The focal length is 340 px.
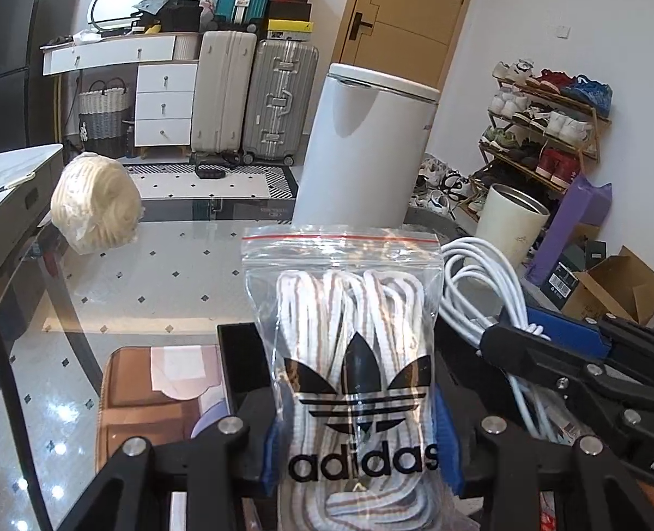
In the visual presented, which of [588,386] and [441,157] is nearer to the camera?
[588,386]

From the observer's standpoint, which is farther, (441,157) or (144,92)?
(441,157)

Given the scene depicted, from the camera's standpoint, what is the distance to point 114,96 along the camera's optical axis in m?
1.436

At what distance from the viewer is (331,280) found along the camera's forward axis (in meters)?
0.114

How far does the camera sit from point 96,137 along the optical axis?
155.8 centimetres

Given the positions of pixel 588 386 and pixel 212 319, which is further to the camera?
pixel 212 319

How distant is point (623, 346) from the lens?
0.377 feet

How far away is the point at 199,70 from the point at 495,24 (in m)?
1.969

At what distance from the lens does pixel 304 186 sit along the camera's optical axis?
40.2 cm

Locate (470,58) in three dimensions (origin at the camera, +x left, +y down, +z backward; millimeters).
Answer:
(-1022, -1569, -1986)

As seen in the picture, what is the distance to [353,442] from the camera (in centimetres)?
8.8

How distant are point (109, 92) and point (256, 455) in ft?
6.838

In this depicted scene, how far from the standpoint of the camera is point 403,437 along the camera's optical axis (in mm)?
90

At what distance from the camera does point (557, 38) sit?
1.261 m

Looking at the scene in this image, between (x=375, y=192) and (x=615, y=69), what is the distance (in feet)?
5.740

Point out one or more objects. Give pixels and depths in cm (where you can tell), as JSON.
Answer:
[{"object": "black box", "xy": [243, 358], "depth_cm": 19.8}, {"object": "white cylindrical appliance", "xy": [365, 146], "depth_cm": 33.5}, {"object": "cream tumbler", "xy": [513, 228], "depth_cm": 35.2}, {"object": "glass table", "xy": [175, 261]}, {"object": "brown mat", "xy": [147, 402], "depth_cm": 20.4}]

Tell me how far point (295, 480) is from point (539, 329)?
5.02 inches

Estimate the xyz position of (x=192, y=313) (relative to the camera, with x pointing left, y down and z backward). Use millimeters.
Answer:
(125, 44, -290)
